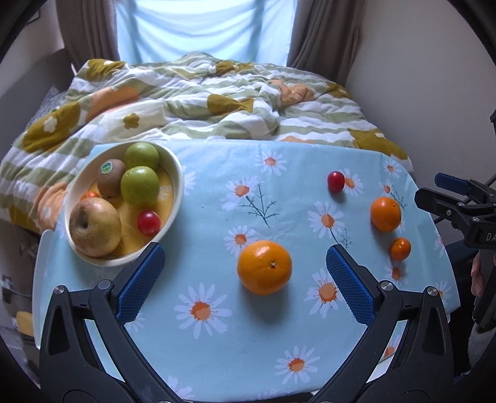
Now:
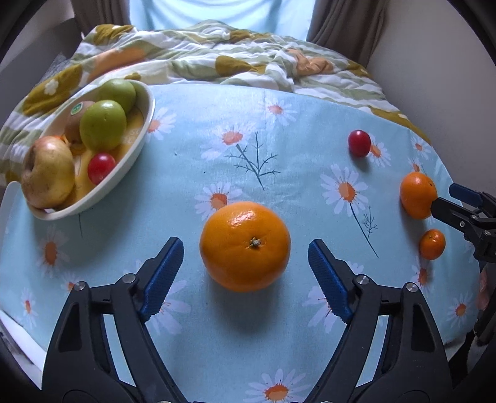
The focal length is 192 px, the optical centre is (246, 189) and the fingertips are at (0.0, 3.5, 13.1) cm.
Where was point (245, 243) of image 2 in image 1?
[267, 265]
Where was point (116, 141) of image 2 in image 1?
[155, 200]
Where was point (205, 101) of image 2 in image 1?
[216, 158]
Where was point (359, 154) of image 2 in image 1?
[336, 190]
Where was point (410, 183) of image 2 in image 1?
[377, 207]
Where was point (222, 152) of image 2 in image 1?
[237, 203]
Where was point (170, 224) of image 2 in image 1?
[210, 259]
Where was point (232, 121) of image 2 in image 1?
[240, 176]
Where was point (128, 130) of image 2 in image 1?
[159, 188]
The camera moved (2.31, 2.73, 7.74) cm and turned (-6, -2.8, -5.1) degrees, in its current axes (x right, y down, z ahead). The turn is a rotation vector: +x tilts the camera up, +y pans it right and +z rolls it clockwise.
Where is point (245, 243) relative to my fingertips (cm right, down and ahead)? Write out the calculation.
In image 1: (267, 265)
Lens distortion: small
With the camera's turn undone = (267, 265) rotated by (6, 2.8, 5.1) degrees = (270, 245)
Disparity in x = 270 − 245 = 25 px
Pixels from centre = 270 − 246 = 24 px
Depth = (focal length × move right − pixels from centre × move ahead) ÷ disparity = (192 × 2.31 − 24 × 7.74) ÷ 25 = (443.52 − 185.76) ÷ 25 = 257.76 ÷ 25 = 10.3 cm
Right of the camera = (x − centre x) × depth ÷ focal length = (245 − 246) × 10.3 ÷ 192 = -0.1 cm
Down from the camera = (y − centre y) × depth ÷ focal length = (243 − 189) × 10.3 ÷ 192 = 2.9 cm
From the fingertips = (right, down, depth) − fingertips = (-0.1, 2.9, 10.3) − (0.0, 3.5, 13.1) = (-0.1, -0.6, -2.8) cm
Between the fingers? maybe
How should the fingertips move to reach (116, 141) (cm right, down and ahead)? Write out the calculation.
In image 1: (155, 200)
Lens distortion: too large to triangulate
Estimated depth ≈ 15.2 cm
Right of the camera ≈ -12.8 cm
Down from the camera ≈ -4.7 cm
From the fingertips = (right, down, depth) − fingertips = (-12.8, -4.7, 15.2) − (0.0, 3.5, 13.1) = (-12.8, -8.2, 2.1) cm
Between the fingers? no
